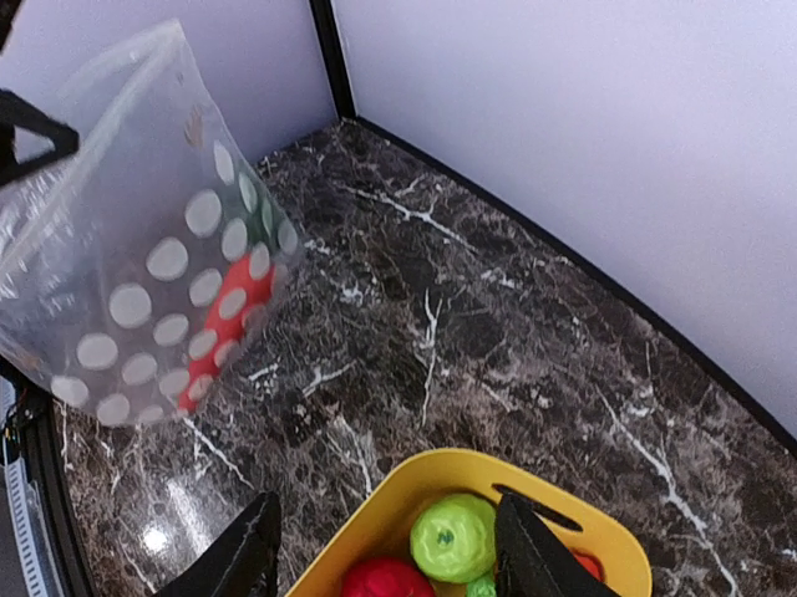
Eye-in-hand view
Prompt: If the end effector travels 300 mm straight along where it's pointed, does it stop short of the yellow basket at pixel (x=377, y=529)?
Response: no

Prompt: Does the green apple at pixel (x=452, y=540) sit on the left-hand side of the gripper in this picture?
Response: no

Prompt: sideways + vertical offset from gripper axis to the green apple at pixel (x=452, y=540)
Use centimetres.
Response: 4.8 to the right, then 19.6 down

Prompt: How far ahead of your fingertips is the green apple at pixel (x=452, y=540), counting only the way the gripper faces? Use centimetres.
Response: 11.4

